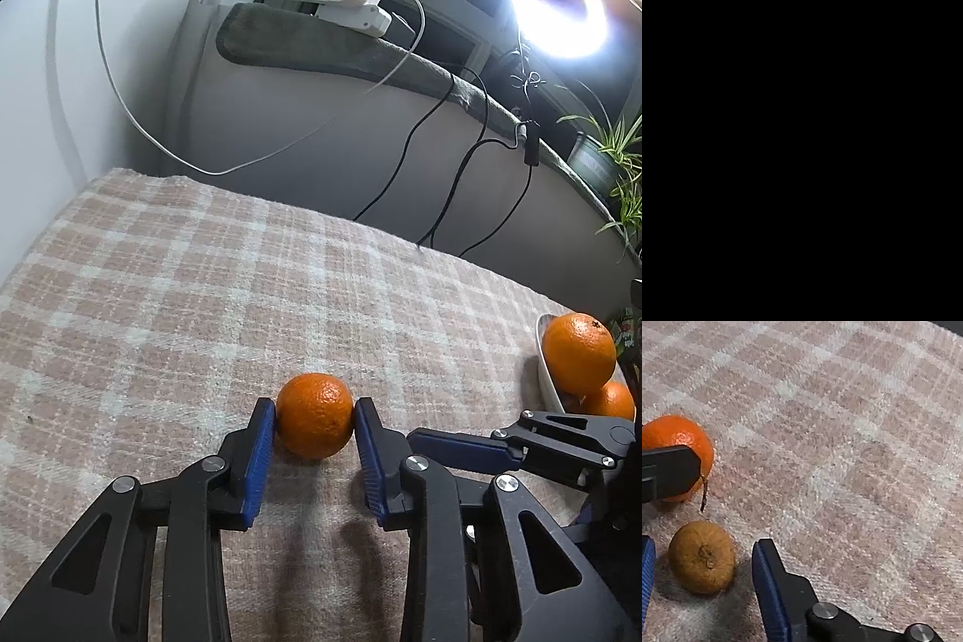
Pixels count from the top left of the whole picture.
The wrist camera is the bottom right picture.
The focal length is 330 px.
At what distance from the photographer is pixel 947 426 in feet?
0.560

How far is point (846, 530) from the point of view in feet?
0.462

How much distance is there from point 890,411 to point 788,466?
0.214 feet

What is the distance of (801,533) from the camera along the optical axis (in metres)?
0.139

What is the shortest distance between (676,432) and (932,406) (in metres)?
0.138

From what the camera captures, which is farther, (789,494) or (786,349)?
(786,349)

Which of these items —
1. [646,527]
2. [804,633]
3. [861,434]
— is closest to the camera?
[804,633]

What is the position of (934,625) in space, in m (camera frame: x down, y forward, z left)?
(0.057, 0.120, -0.058)

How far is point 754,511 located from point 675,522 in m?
0.036

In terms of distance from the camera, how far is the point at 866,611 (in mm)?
123

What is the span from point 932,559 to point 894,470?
1.78 inches

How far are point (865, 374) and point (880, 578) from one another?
114 millimetres

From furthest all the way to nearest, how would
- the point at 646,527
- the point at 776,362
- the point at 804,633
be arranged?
the point at 776,362 → the point at 646,527 → the point at 804,633

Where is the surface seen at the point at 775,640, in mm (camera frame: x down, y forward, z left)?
(42, 82, 5)

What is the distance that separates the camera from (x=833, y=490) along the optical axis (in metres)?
0.150

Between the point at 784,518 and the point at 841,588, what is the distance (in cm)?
3.8

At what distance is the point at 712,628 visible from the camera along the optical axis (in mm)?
116

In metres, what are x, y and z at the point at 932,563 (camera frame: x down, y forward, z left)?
(0.034, 0.133, -0.058)

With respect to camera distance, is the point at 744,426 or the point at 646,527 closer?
the point at 646,527

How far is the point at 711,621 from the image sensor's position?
0.118m

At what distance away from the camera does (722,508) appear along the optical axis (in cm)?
14.3

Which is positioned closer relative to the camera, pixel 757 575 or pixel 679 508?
pixel 757 575

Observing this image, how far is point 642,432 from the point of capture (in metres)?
0.126
